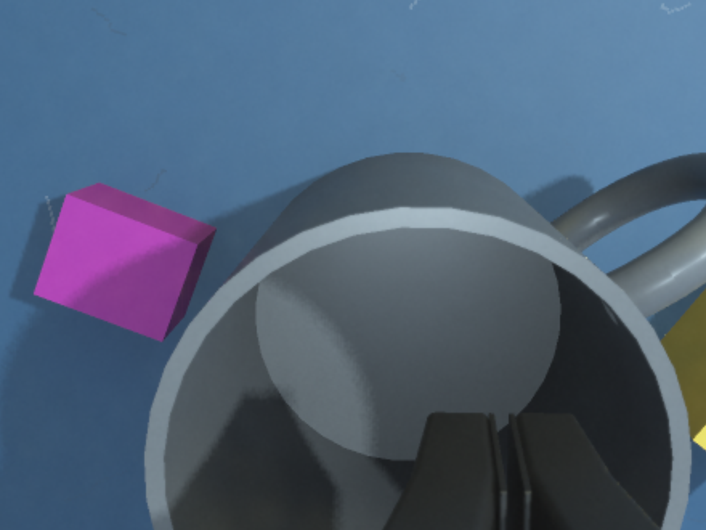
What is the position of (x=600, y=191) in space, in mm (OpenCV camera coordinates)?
(57, -17, 199)

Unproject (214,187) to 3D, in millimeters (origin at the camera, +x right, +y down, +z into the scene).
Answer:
(-35, -20, 228)

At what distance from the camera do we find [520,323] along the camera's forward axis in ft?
0.746

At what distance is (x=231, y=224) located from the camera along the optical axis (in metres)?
0.229

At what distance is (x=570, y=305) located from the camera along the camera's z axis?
0.690 ft

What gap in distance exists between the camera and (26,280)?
23.5 centimetres

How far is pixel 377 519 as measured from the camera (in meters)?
0.204

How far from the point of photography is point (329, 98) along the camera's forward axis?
0.222 m

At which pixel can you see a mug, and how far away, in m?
[408, 342], 0.230 m

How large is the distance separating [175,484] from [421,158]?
9.9cm

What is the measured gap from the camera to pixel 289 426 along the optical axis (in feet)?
0.738

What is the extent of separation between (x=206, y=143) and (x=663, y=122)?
0.384 feet

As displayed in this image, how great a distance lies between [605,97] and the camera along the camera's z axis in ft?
0.716

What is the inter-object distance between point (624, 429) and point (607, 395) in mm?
14

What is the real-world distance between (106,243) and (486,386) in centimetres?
10.3
